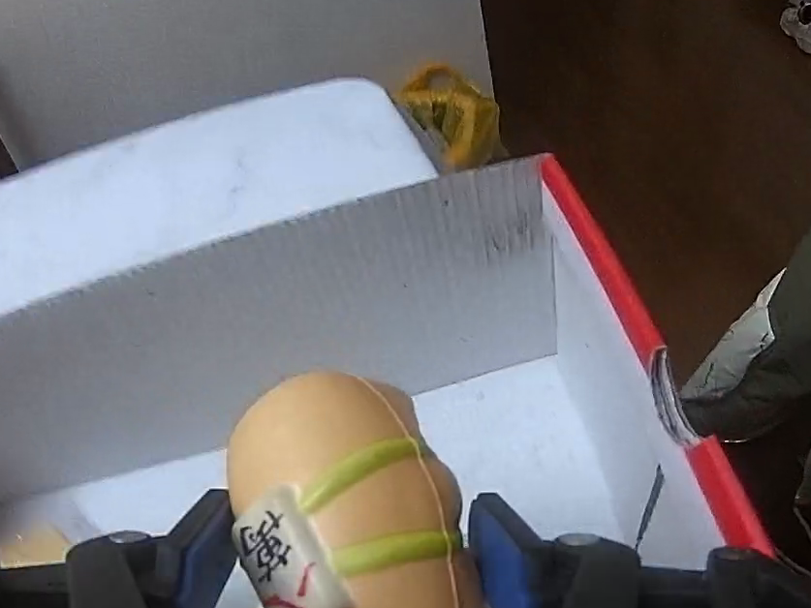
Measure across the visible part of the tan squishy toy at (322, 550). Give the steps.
Real span ≈ 3.8 cm
Opposite edges: (245, 569), (458, 518)
Span in pixels = √((458 - 245)² + (569 - 518)²) = 219 px
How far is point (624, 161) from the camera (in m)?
1.48
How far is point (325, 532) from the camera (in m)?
0.11
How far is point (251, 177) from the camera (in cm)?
43.1
